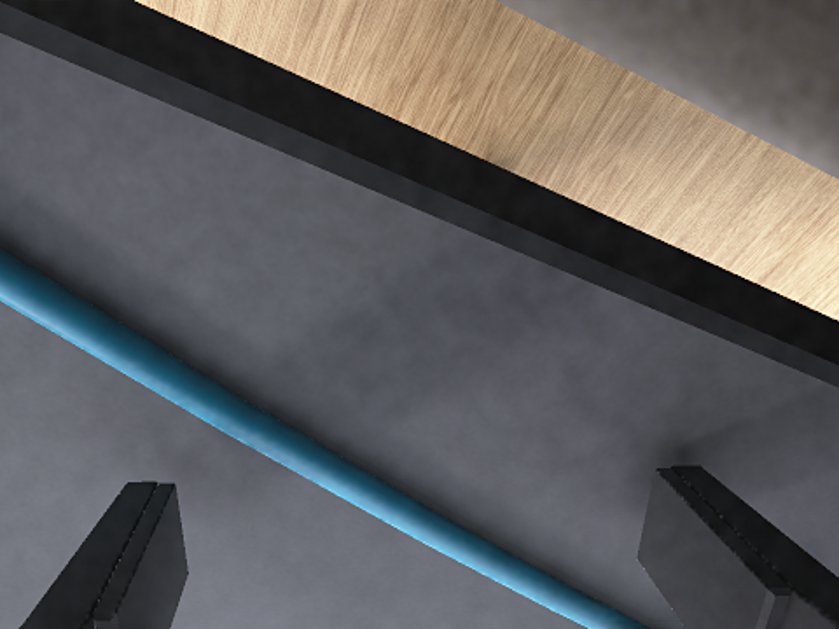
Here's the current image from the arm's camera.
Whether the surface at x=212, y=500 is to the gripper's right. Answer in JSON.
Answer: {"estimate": false}
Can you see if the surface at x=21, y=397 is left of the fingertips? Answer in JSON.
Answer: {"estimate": true}
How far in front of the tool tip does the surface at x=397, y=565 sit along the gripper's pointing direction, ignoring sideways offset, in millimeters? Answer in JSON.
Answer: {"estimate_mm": 10}
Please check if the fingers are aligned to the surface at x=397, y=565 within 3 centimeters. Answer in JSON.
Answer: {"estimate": true}
